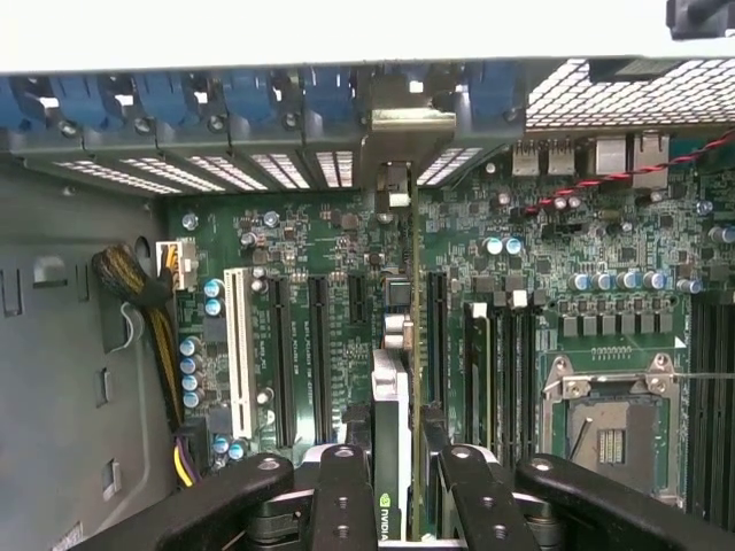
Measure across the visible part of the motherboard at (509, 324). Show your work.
Actual size ≈ 29.5 cm
Opposite edges: (177, 313), (725, 332)
Apparent size = √((725 - 177)² + (332 - 313)²) = 548 px
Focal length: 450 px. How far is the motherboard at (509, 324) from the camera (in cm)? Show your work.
Distance from the camera = focal length · actual size / apparent size = 450 · 29.5 / 548 = 24.2 cm
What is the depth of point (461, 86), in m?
0.124
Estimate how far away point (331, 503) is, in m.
0.084
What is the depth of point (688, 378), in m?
0.248
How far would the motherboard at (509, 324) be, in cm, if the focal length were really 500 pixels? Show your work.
Distance from the camera = focal length · actual size / apparent size = 500 · 29.5 / 548 = 26.9 cm
